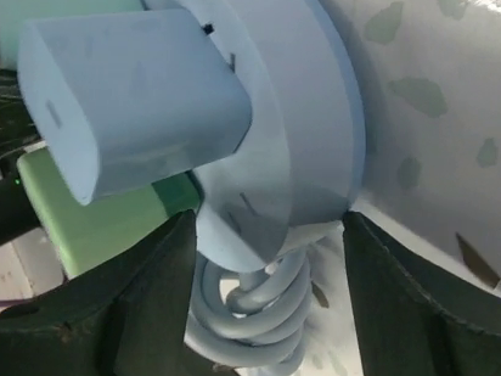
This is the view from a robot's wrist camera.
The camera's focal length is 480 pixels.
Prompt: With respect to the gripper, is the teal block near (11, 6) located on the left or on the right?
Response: For the teal block near (11, 6), it's left.

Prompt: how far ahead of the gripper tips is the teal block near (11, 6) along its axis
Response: The teal block near (11, 6): 1.3 inches.

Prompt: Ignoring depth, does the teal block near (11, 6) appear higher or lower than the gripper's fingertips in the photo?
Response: The teal block near (11, 6) is higher in the photo.

